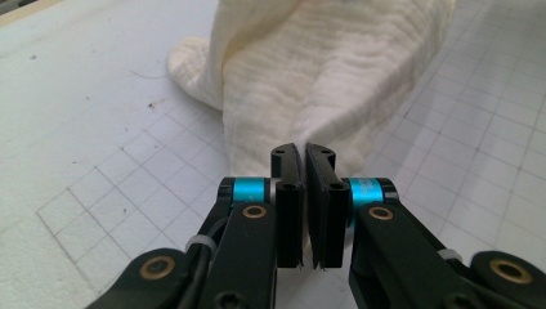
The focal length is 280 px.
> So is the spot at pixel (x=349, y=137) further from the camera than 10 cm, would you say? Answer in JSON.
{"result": true}
